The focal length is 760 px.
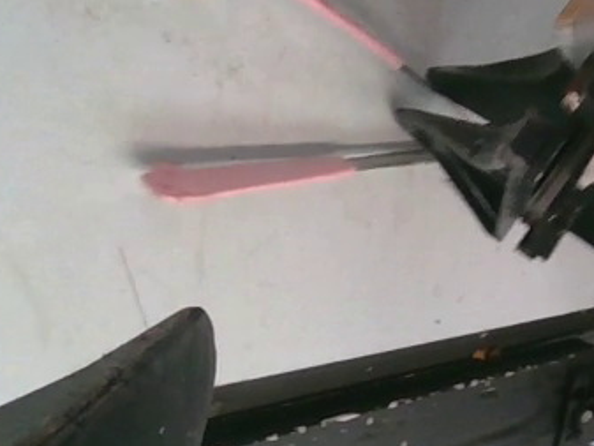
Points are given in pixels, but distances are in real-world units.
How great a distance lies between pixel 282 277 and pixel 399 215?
2.87 inches

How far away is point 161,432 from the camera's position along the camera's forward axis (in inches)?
4.87

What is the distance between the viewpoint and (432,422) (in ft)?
1.516

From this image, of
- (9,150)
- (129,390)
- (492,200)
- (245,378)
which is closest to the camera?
(129,390)

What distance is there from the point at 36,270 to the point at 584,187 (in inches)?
8.30

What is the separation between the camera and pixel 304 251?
1.220 ft

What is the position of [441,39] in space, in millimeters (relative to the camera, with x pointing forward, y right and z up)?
(378, 73, 93)

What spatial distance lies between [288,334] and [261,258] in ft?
0.152

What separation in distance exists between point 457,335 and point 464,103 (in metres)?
0.159

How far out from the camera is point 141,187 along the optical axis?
319 mm

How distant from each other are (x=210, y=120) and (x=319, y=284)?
10.5 centimetres

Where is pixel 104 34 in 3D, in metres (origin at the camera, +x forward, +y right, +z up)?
(0.294, -0.069, 0.069)

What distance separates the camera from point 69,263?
0.313 metres

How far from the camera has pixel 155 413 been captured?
12.1 cm

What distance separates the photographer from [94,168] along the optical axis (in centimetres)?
30.6

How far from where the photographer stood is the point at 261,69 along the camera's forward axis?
33.1 cm

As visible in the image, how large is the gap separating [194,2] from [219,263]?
113 millimetres

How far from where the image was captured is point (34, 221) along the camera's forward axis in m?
0.301

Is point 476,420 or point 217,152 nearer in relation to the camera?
point 217,152

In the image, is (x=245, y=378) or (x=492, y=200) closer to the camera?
(x=492, y=200)

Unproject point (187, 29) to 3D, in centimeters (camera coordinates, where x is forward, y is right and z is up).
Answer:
(30.9, -4.1, 7.6)

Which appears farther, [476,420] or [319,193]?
[476,420]

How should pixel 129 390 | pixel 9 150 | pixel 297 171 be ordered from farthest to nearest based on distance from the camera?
pixel 297 171, pixel 9 150, pixel 129 390
